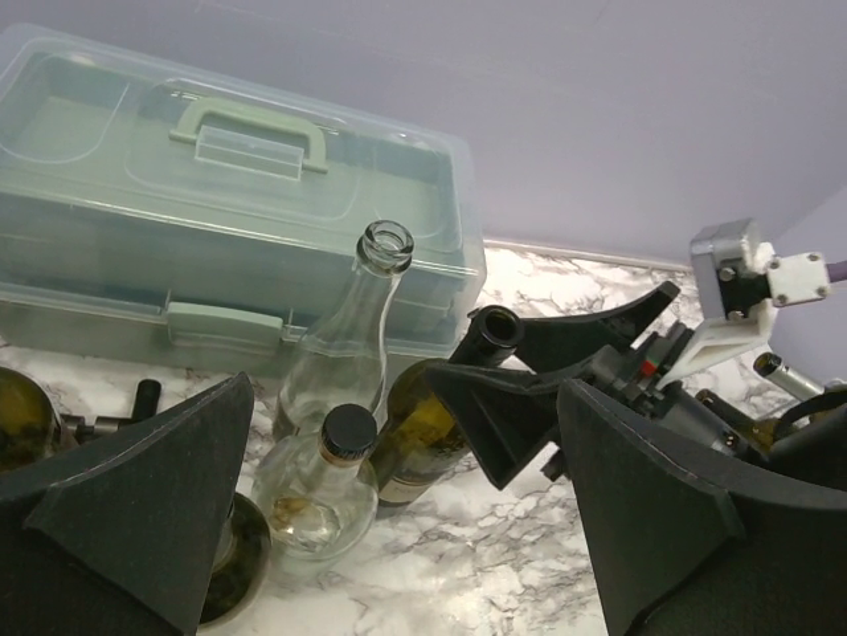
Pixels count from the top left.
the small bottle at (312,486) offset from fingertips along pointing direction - 4.4 centimeters.
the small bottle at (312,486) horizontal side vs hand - Left.
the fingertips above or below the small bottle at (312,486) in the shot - Above.
